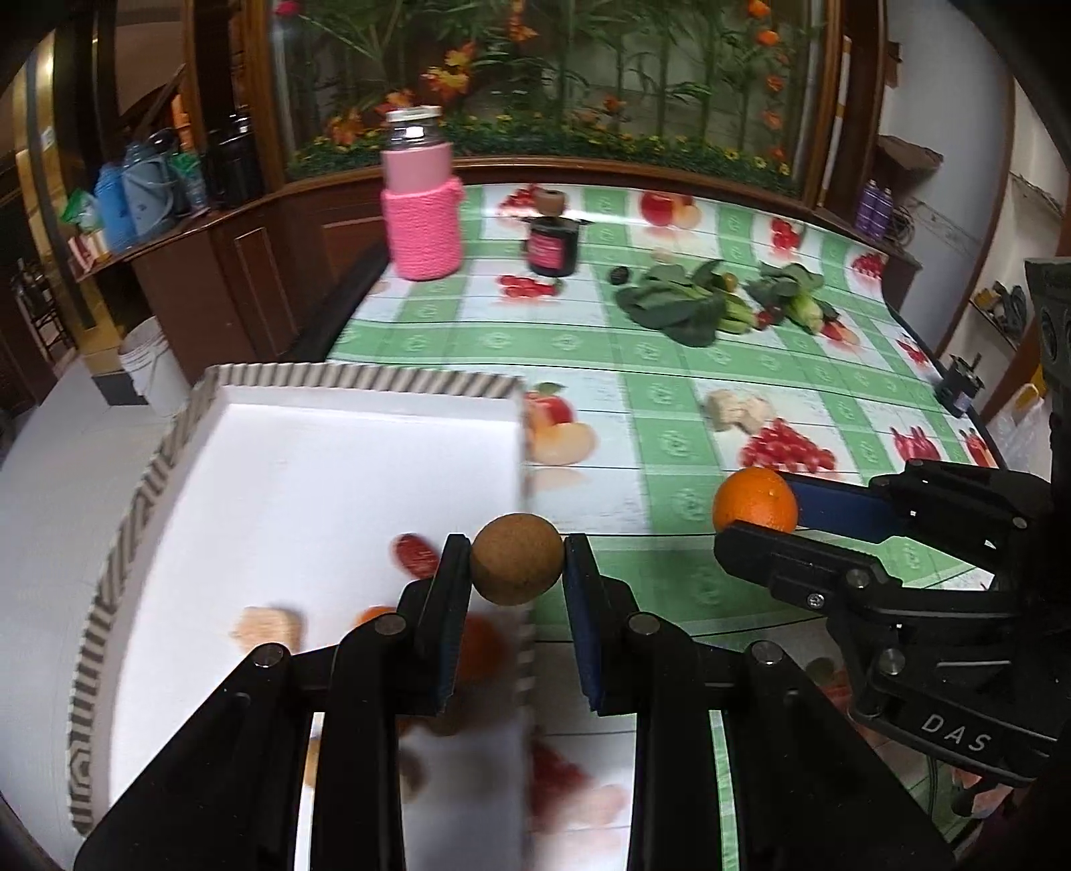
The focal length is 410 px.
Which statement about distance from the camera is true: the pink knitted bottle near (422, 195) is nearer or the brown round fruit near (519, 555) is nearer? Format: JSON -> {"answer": "the brown round fruit is nearer"}
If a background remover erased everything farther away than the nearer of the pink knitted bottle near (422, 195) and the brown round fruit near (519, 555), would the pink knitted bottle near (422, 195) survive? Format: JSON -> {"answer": "no"}
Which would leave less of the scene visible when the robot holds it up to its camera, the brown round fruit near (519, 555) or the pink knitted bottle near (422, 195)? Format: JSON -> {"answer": "the pink knitted bottle"}
